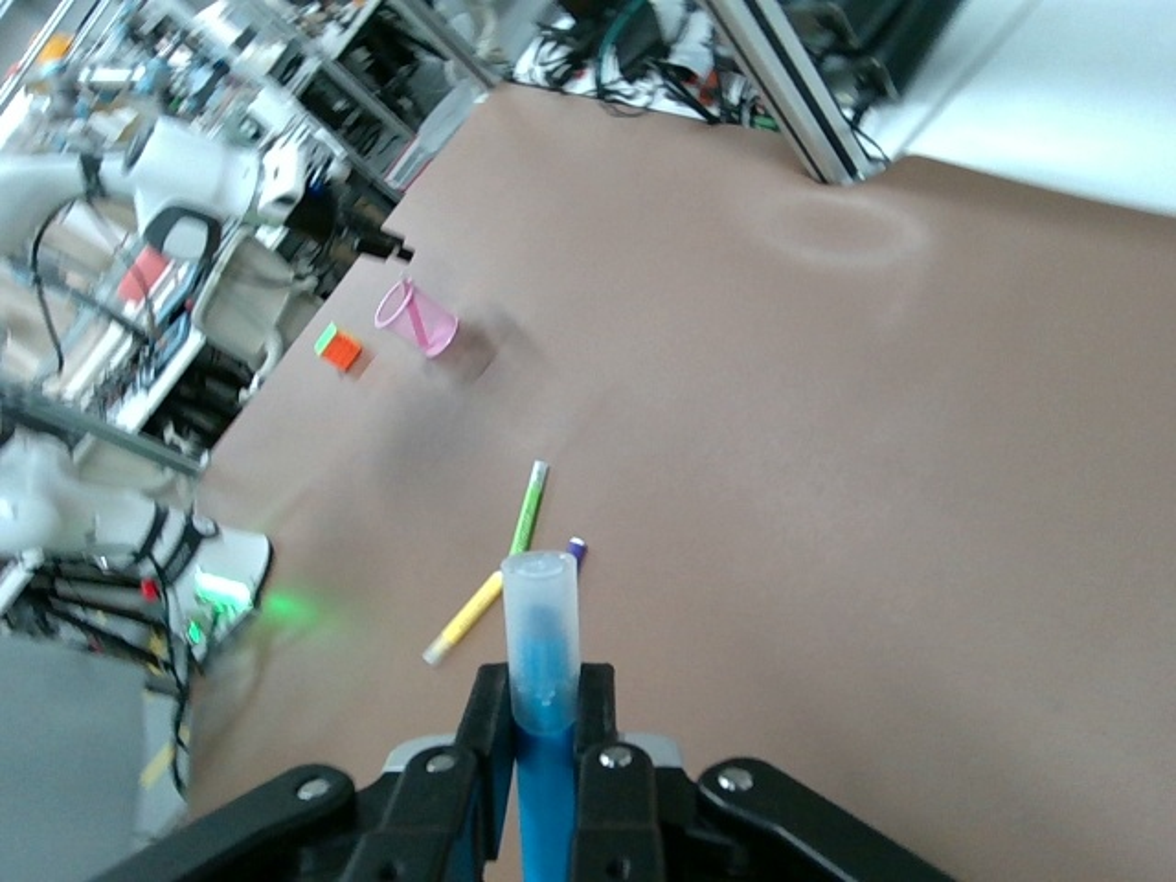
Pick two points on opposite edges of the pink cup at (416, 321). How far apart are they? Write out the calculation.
Actual size ≈ 12.3 cm
Endpoints: (386, 296), (446, 345)
Apparent size = √((446 - 386)² + (345 - 296)²) = 77 px
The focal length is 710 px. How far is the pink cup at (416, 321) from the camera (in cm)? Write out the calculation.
Depth = focal length · actual size / apparent size = 710 · 12.3 / 77 = 113.4 cm
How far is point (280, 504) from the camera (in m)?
1.30
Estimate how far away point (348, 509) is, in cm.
110.9
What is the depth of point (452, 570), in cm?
84.8
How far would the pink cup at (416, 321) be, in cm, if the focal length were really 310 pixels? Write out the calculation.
Depth = focal length · actual size / apparent size = 310 · 12.3 / 77 = 49.5 cm
